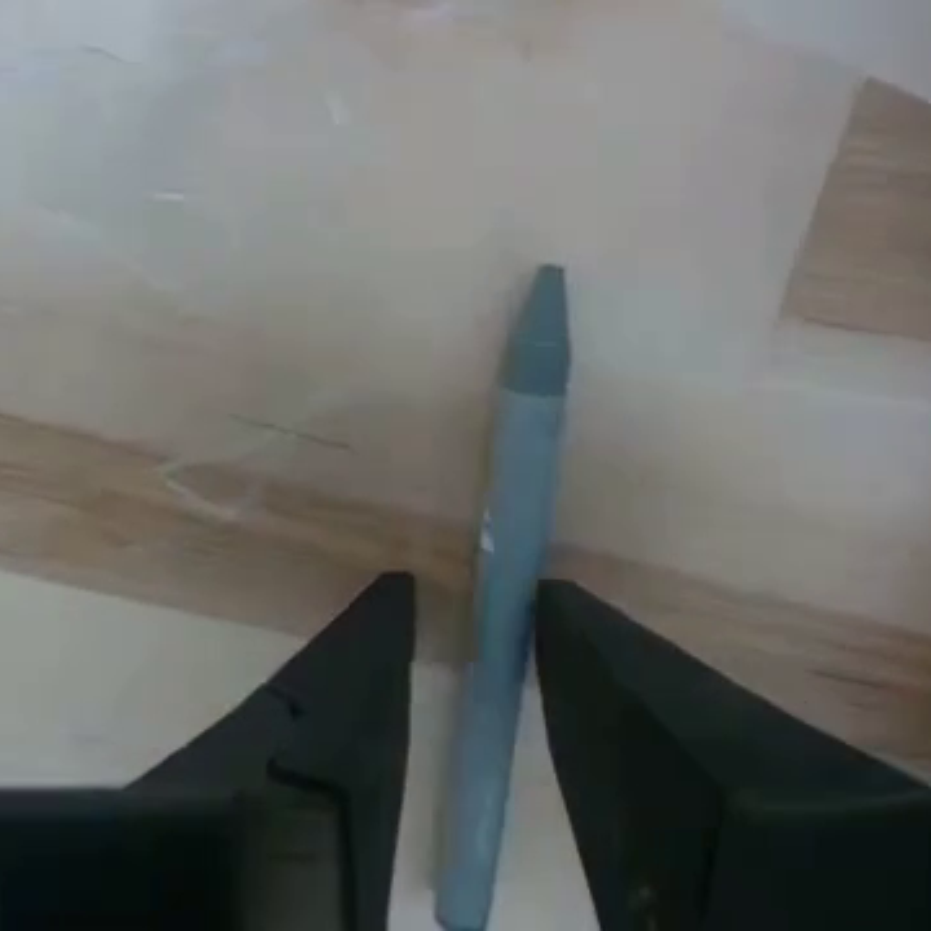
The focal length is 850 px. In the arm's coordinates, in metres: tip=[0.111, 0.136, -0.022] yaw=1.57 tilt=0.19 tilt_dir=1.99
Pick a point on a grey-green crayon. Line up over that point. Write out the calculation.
Grey-green crayon: pixel (508, 541)
Going straight down, the gripper lands at: (477, 617)
Gap right in the image ≈ 0.001 m
Gap up in the image ≈ 0.013 m
Image right, in the arm's axes = (cos(yaw), sin(yaw)) = (cos(1.57), sin(1.57)) = (0.001, 1.000)
Image up, in the arm's axes = (-sin(yaw), cos(yaw)) = (-1.000, 0.001)
Move = gap right * image right + gap up * image up = 0.001 * (0.001, 1.000) + 0.013 * (-1.000, 0.001) = (-0.013, 0.001) m
Target = tip + move = (0.111, 0.136) + (-0.013, 0.001) = (0.098, 0.137) m
Length of the move = sqrt((-0.013)^2 + 0.001^2) = 0.013 m
Lined up to begin with (within 0.02 m)? 0.013 < 0.02, so yes
